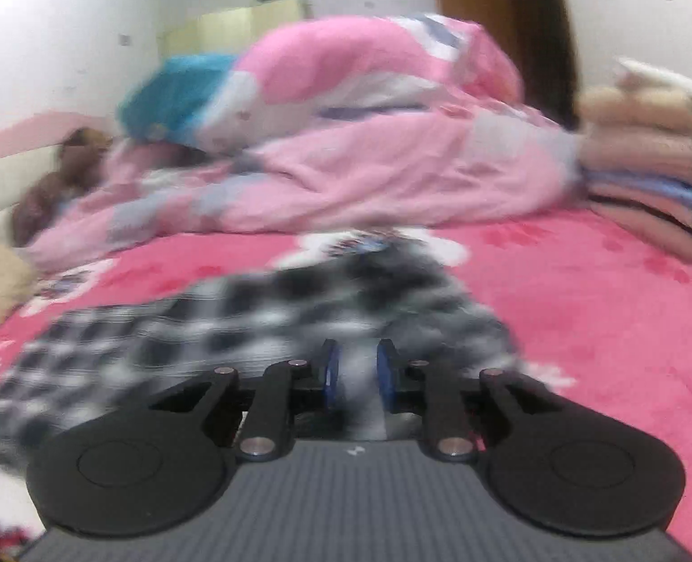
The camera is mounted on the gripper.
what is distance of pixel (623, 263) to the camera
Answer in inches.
Looks like 12.0 inches.
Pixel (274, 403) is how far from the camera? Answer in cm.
It's roughly 7.7 centimeters from the lens.
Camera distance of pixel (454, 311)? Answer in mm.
200 millimeters, roughly.
